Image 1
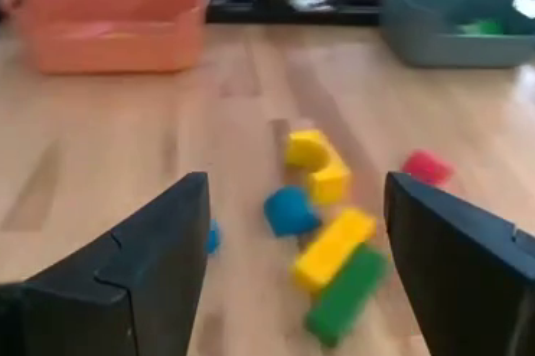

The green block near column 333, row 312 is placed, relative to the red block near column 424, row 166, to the left in this shot.
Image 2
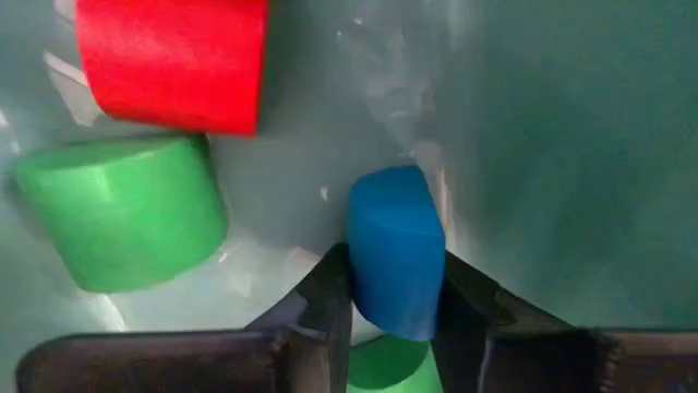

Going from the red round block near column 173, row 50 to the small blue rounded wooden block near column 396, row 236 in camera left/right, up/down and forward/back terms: 4.4 cm to the right, 3.6 cm down and 1.0 cm forward.
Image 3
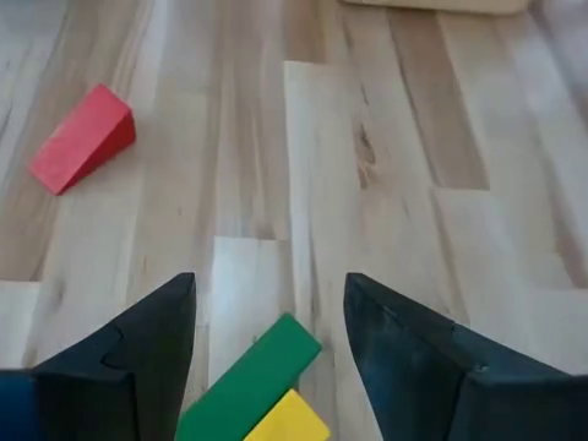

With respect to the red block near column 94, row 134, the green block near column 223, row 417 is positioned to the right in the frame.
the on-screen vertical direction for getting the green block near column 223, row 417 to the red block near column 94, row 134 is up
